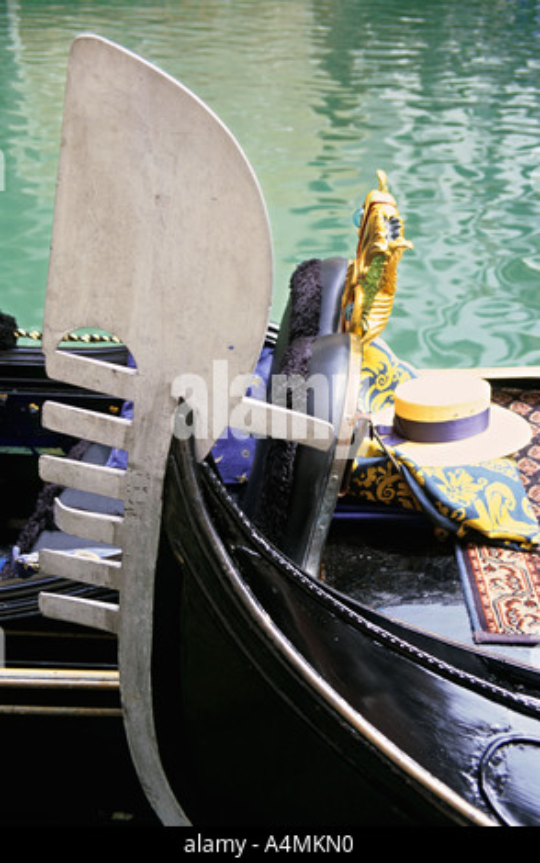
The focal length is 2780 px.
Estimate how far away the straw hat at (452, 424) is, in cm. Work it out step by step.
Opposite edges: (373, 420), (525, 420)
Real size ≈ 25.9 cm
Apparent size = 525 - 373 = 152 px
Distance from the camera = focal length * real size / apparent size = 2780 * 25.9 / 152 = 473.7 cm
